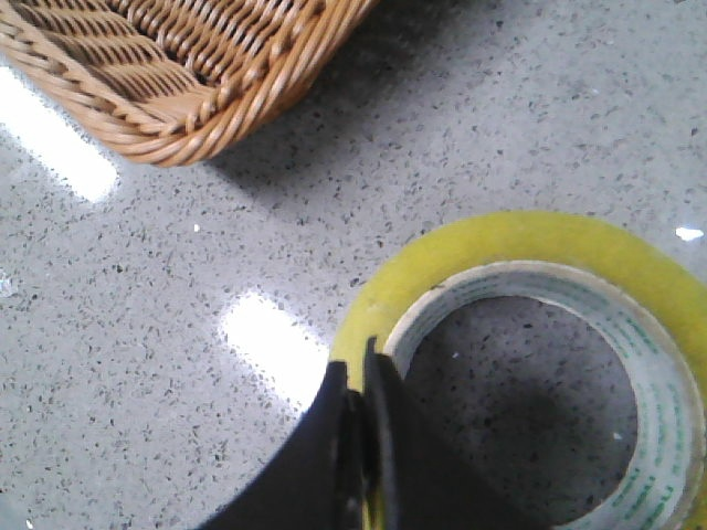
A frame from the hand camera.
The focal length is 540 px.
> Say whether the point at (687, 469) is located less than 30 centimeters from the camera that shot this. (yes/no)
Yes
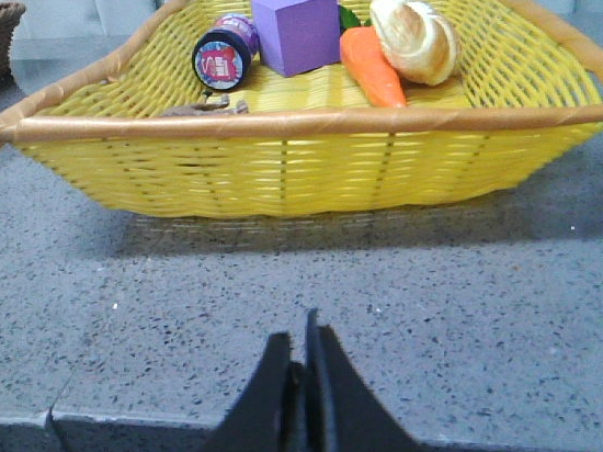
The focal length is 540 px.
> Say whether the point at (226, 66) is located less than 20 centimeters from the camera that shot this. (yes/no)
No
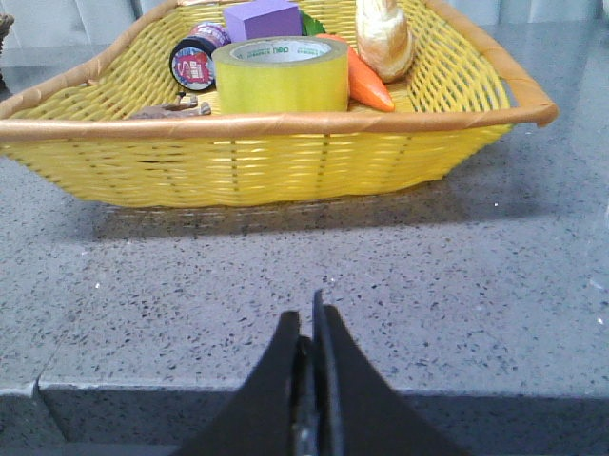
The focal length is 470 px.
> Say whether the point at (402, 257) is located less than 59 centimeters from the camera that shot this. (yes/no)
Yes
